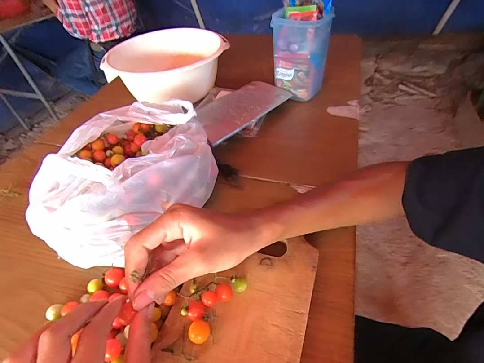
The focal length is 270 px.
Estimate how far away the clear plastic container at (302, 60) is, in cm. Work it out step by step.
Opposite edges: (302, 20), (302, 101)
Real span ≈ 16.0 cm
Span in the image = 101 - 20 = 81 px
Distance from the camera = focal length · real span / span in the image = 270 · 16.0 / 81 = 53.3 cm
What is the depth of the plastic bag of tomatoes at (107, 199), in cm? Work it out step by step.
Opposite edges: (32, 234), (194, 110)
Real span ≈ 29.2 cm
Span in the image = √((194 - 32)² + (234 - 110)²) = 204 px
Distance from the camera = focal length · real span / span in the image = 270 · 29.2 / 204 = 38.6 cm
